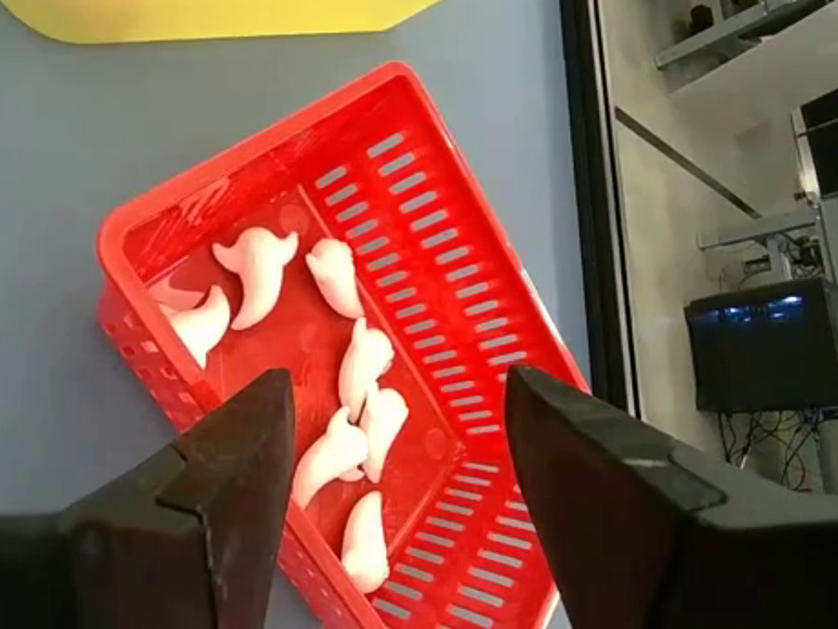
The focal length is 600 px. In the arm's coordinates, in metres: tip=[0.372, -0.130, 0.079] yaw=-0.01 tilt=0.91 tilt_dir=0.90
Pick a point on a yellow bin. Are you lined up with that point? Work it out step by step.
Yellow bin: at (90, 8)
Going straight down, the gripper lands at: (195, 434)
Offset right in the image: about -0.051 m
Offset up in the image: about 0.102 m
Image right, in the arm's axes = (cos(yaw), sin(yaw)) = (cos(-0.01), sin(-0.01)) = (1.000, -0.010)
Image up, in the arm's axes = (-sin(yaw), cos(yaw)) = (0.010, 1.000)
Move = offset right * image right + offset up * image up = -0.051 * (1.000, -0.010) + 0.102 * (0.010, 1.000) = (-0.050, 0.103) m
Goal = tip + move = (0.372, -0.130) + (-0.050, 0.103) = (0.322, -0.027) m
Length of the move = sqrt((-0.050)^2 + 0.103^2) = 0.114 m
Lined up (within 0.02 m)? 0.114 >= 0.02, so no
